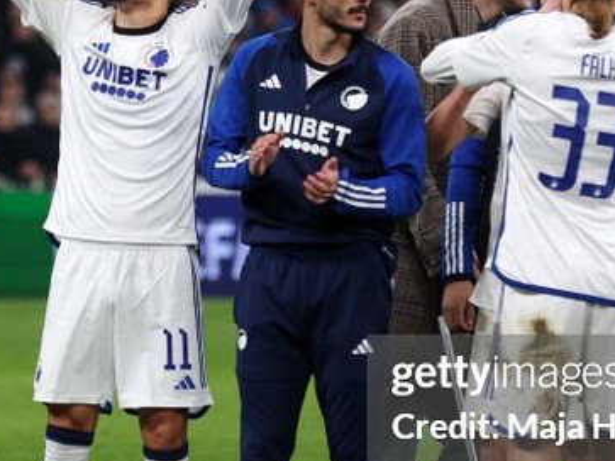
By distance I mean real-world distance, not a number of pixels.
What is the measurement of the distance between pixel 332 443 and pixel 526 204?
1036 mm

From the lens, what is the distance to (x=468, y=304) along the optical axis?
15203 mm

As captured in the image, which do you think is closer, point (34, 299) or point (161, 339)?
point (161, 339)

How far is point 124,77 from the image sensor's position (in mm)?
14763

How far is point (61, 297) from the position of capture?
48.1ft

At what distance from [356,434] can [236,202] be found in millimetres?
26955

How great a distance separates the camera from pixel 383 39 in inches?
651

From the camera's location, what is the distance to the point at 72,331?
1455cm

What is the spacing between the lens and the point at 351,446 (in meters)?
14.1

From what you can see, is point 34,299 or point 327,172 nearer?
point 327,172

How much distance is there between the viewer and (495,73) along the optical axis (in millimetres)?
13567

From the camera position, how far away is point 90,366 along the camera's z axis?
575 inches

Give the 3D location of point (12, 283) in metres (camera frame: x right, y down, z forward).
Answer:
(-2.55, 0.46, 42.55)

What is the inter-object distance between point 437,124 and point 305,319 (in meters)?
0.88

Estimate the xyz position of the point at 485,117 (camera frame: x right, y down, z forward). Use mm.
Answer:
(510, -323, 14122)

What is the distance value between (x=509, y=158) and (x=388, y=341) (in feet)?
3.79

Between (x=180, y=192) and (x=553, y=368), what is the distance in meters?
1.71

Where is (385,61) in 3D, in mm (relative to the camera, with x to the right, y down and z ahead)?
(227, -491, 14334)

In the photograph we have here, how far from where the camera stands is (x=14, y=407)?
92.3 ft

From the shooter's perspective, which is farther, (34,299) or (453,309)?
(34,299)

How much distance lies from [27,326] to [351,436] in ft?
78.5
